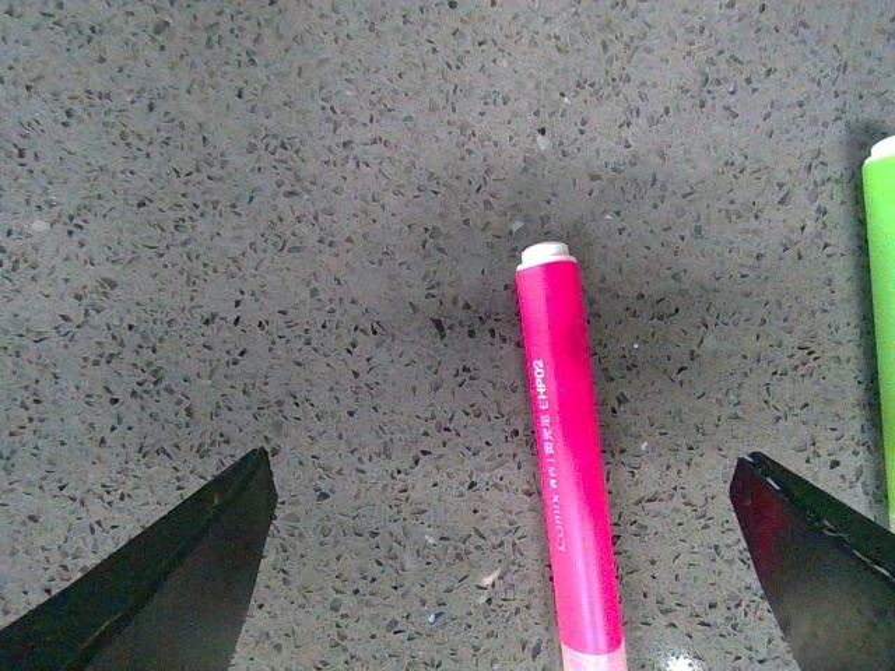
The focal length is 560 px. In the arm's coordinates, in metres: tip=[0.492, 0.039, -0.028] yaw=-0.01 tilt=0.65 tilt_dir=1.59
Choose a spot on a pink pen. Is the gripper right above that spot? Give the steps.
Pink pen: pixel (568, 462)
Where the gripper would land: (480, 452)
Offset right in the image ≈ 0.019 m
Offset up in the image ≈ -0.001 m
Image right, in the arm's axes = (cos(yaw), sin(yaw)) = (cos(-0.01), sin(-0.01)) = (1.000, -0.010)
Image up, in the arm's axes = (-sin(yaw), cos(yaw)) = (0.010, 1.000)
Move = offset right · image right + offset up · image up = 0.019 · (1.000, -0.010) + (-0.001) · (0.010, 1.000) = (0.019, -0.001) m
New position = tip + move = (0.492, 0.039) + (0.019, -0.001) = (0.511, 0.038) m
Distance to move = √(0.019² + (-0.001)²) = 0.019 m
Lined up (within 0.02 m)? 0.019 < 0.02, so yes
